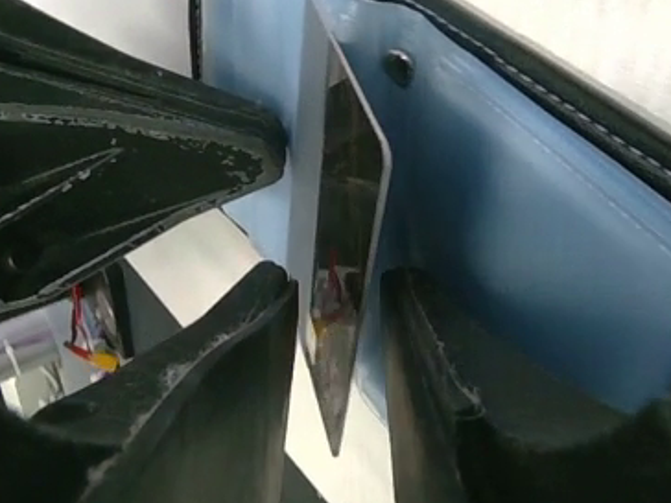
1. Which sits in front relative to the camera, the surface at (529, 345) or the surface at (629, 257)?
the surface at (629, 257)
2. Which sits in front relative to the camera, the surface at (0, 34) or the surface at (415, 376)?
the surface at (415, 376)
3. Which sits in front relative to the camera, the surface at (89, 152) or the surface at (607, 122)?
the surface at (607, 122)
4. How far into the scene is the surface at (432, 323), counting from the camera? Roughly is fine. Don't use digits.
ten centimetres
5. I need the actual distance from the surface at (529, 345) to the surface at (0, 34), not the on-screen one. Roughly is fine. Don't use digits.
thirteen centimetres
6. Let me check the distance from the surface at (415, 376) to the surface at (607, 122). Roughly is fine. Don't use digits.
four centimetres
